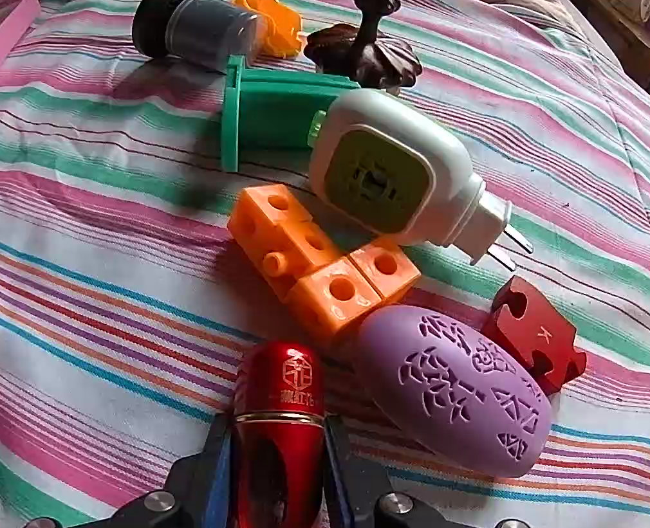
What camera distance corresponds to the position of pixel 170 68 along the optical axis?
20.8cm

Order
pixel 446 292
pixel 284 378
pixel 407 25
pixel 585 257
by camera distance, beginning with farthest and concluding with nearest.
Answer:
pixel 407 25 > pixel 585 257 > pixel 446 292 > pixel 284 378

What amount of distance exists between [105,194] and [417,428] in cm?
15.4

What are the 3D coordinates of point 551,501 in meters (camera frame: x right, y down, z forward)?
(0.089, 0.083, 0.111)

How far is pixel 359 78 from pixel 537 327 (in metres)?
0.138

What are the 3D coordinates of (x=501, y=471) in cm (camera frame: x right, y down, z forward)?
(5.7, 6.1, 10.2)

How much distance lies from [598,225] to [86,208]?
10.68 inches

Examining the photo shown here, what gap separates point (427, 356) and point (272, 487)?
5.5 centimetres

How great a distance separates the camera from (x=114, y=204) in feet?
0.496

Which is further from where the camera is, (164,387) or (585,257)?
(585,257)

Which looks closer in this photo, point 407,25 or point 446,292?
point 446,292

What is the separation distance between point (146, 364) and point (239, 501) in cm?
5.7

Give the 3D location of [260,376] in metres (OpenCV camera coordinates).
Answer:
(-0.017, 0.031, 0.104)

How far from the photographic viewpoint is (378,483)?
81 millimetres

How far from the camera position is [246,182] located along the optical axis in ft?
0.547

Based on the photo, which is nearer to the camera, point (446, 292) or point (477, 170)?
point (446, 292)

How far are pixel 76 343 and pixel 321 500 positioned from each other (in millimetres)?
98

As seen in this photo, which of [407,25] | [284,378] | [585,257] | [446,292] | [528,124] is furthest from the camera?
[407,25]

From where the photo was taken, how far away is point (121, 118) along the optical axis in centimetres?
18.0

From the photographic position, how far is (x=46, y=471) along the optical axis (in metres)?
0.092

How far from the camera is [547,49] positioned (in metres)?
0.313

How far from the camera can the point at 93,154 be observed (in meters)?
0.165

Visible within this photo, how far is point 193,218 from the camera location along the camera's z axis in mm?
153
